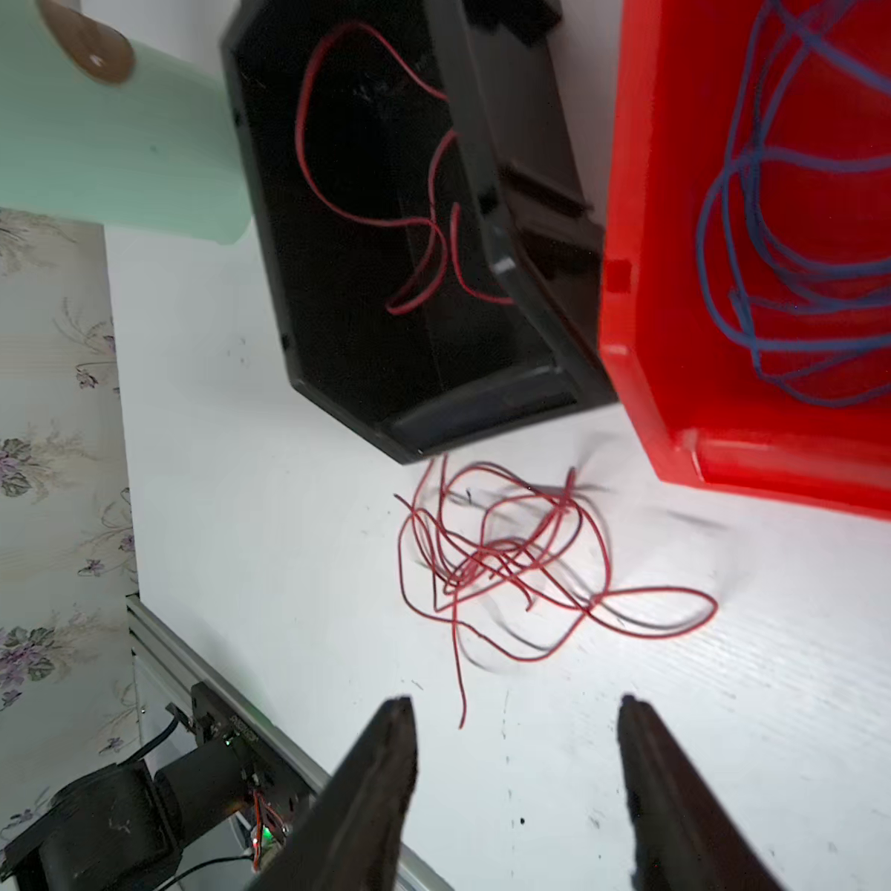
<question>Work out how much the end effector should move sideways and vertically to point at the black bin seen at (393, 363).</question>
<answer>5.5 cm left and 1.3 cm up should do it.</answer>
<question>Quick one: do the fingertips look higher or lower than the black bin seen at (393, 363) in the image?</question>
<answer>The fingertips are lower in the image.</answer>
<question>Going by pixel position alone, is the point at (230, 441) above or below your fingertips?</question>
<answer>In the image, the point at (230, 441) is above the fingertips.</answer>
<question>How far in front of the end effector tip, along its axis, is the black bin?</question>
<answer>Something like 16.6 cm.</answer>
